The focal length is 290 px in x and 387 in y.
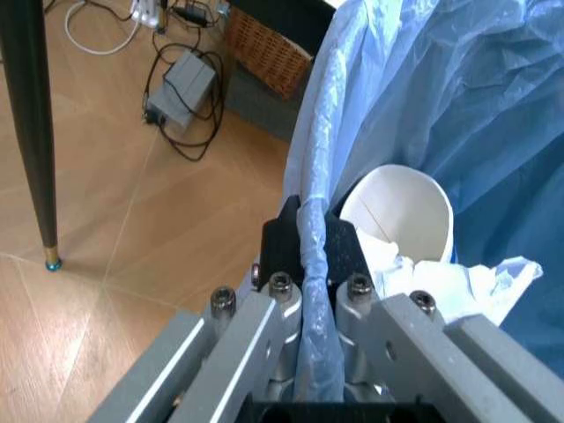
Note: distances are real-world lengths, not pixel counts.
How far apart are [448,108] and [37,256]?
0.916 m

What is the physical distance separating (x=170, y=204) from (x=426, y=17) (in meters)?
0.867

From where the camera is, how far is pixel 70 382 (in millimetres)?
669

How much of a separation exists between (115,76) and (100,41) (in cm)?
12.3

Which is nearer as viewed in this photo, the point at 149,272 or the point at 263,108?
the point at 149,272

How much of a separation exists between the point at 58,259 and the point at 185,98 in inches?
21.25

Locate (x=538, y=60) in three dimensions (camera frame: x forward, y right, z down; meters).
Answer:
(0.163, 0.149, -0.066)

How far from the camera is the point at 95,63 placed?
97.3cm

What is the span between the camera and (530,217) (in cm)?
19.1

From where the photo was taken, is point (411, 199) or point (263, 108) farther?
point (263, 108)

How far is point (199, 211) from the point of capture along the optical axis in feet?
3.086

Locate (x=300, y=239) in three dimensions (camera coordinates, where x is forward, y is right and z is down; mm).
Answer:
(108, 8, 7)

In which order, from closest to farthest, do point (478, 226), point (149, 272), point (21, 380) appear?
point (478, 226), point (21, 380), point (149, 272)

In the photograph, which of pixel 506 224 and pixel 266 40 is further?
pixel 266 40

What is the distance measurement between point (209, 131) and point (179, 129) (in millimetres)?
108

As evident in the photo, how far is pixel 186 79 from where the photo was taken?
40.97 inches

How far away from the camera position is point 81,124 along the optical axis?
883 mm

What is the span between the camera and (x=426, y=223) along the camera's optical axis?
19.5 cm

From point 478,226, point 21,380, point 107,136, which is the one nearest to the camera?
point 478,226

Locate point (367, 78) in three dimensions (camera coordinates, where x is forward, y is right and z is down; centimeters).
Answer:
(15.5, 4.7, -5.5)

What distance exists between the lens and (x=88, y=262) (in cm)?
76.6

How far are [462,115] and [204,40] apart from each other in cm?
121.4

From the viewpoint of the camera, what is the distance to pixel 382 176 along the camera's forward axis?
21.0 cm
